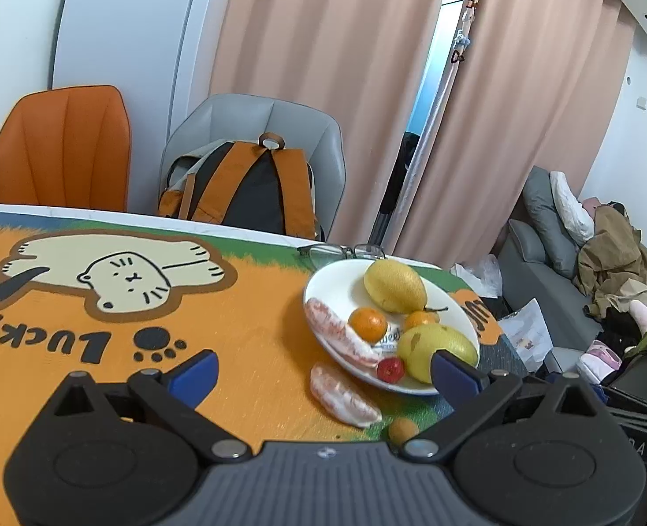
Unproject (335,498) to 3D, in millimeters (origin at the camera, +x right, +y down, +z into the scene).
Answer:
(2, 39, 44)

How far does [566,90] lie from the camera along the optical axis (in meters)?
1.37

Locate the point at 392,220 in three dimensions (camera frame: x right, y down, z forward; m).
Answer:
(0.372, -0.232, 1.752)

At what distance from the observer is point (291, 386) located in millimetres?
282

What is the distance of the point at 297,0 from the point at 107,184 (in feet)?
3.51

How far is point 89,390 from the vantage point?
0.228 ft

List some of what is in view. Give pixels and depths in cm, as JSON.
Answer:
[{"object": "curtains", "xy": [366, 76], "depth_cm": 130.1}, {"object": "peeled segment", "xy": [344, 397], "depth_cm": 25.8}]

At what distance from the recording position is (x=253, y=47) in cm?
117.0

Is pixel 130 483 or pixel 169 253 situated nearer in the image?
pixel 130 483

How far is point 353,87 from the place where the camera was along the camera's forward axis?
1329 millimetres

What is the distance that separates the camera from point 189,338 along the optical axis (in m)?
0.29

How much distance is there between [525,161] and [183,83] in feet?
6.02

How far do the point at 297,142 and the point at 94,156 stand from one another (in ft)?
2.03

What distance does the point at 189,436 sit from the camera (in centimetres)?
6.0

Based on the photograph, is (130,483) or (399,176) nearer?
(130,483)

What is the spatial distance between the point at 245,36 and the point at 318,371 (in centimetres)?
141.5

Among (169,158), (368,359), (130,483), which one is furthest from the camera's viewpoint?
(169,158)

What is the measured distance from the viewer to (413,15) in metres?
1.15
